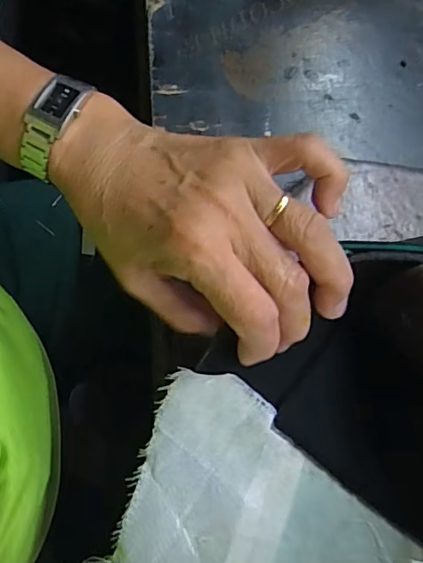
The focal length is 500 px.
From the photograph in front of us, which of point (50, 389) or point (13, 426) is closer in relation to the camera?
point (13, 426)

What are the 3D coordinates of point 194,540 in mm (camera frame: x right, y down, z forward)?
(-13, 124, 267)

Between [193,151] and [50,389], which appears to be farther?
[50,389]

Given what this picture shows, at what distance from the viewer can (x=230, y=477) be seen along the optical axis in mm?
269

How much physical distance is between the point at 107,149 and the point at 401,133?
20.6cm

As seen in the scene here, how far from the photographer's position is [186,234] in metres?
0.205

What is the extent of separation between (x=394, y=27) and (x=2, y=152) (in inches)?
10.90

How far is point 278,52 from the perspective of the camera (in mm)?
334

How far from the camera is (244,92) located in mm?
325

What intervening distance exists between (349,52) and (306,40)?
0.029 m

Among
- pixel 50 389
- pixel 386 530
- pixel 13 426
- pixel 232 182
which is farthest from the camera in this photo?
pixel 50 389

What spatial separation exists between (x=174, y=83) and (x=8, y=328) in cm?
20.5

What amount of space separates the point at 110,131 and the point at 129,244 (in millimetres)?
61

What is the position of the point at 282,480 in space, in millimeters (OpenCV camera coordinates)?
(30, 95, 275)

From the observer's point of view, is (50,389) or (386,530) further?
(50,389)

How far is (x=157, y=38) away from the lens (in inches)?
12.52

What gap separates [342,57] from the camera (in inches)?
13.42

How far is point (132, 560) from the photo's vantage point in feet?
0.880

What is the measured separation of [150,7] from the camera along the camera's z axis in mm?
320

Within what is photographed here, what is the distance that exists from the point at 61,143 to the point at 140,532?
19.9cm

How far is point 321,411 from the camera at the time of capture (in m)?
0.283

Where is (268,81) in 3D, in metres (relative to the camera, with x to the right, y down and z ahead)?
(0.035, -0.136, 0.331)

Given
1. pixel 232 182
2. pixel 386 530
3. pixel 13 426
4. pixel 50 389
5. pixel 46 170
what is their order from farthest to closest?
pixel 50 389 > pixel 13 426 > pixel 386 530 > pixel 46 170 > pixel 232 182
